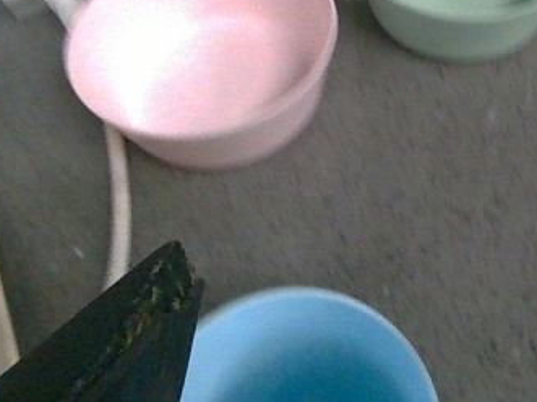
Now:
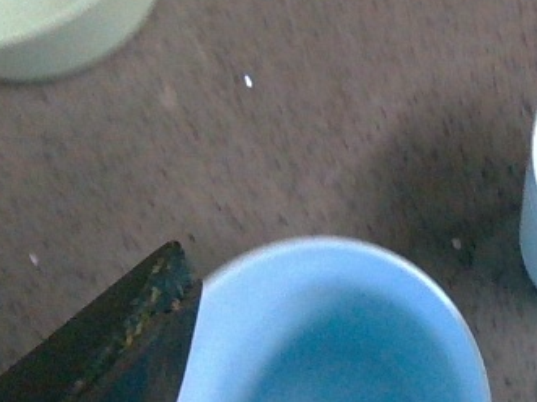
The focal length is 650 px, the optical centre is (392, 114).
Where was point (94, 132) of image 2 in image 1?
[476, 109]
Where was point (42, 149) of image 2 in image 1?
[433, 110]
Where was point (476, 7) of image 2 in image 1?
out of view
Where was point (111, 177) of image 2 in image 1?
[486, 147]
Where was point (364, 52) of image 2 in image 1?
out of view
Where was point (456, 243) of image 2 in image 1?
out of view
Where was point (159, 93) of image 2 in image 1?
[531, 95]
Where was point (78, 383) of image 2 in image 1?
on the gripper
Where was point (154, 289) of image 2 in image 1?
on the gripper
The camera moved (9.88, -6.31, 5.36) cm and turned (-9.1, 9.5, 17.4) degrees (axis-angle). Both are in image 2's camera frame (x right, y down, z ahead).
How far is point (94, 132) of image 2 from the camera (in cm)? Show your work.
In image 1: (476, 109)
Lens distortion: small
With the camera's turn undone = (476, 109) rotated by (9.1, -9.5, -17.4) degrees = (349, -2)
Disparity in x = 349 - 94 = 255 px
Pixels from centre = 349 - 392 = -43 px
Depth = (focal length * move right - pixels from centre * move ahead) / disparity = (650 * 9.88 - (-43) * 5.36) / 255 = (6422 - (-230.48)) / 255 = 6652.48 / 255 = 26.1 cm
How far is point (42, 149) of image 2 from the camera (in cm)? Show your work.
In image 1: (433, 110)
Lens distortion: small
With the camera's turn undone = (433, 110) rotated by (9.1, -9.5, -17.4) degrees = (307, 11)
Disparity in x = 307 - 42 = 265 px
Pixels from centre = 307 - 392 = -85 px
Depth = (focal length * move right - pixels from centre * move ahead) / disparity = (650 * 9.88 - (-85) * 5.36) / 265 = (6422 - (-455.6)) / 265 = 6877.6 / 265 = 26.0 cm
